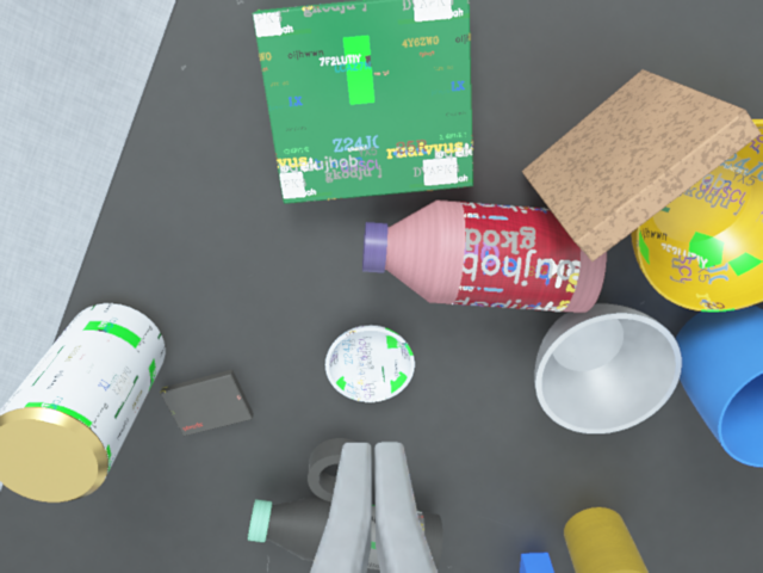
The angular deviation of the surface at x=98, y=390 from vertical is 0°.
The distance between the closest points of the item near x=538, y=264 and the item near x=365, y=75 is 0.7cm.
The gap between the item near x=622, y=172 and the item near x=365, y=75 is 3.4cm.
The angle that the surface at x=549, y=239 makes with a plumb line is 44°.
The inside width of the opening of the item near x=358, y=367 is 5.8cm.
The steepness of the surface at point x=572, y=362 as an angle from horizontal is 1°.
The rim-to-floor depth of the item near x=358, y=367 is 1.1cm.
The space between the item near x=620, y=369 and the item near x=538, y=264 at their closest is 0.5cm.
